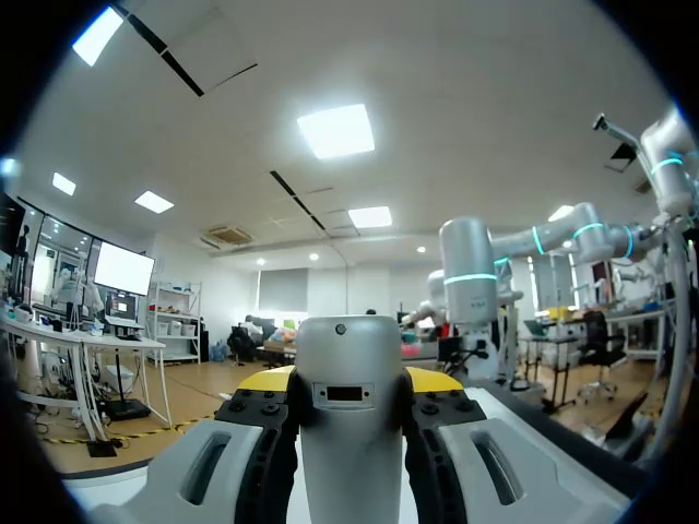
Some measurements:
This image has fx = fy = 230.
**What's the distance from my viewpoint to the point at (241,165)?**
roughly 218.7 centimetres

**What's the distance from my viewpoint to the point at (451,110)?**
roughly 153.5 centimetres

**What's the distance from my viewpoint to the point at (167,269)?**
roughly 359.4 centimetres

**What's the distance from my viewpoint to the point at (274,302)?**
roughly 525.9 centimetres

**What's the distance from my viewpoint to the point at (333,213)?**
roughly 345.5 centimetres

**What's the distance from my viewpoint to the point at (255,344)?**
roughly 475.0 centimetres

